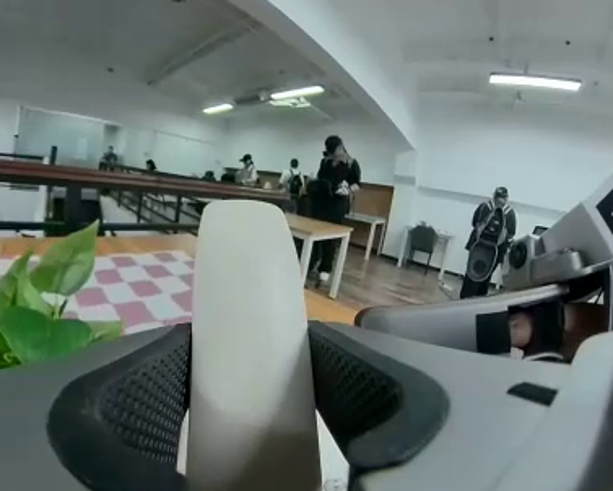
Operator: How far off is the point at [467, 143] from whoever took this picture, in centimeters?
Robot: Close to 379.9 centimeters.
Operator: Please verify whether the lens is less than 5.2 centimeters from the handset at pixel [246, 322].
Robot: No.
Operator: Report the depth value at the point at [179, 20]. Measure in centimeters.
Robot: Approximately 231.5 centimeters.
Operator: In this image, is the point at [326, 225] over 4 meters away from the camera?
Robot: No.
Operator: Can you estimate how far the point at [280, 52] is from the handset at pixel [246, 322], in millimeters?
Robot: Around 4337 millimeters.
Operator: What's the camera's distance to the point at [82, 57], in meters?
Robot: The point at [82, 57] sits about 2.562 meters away.
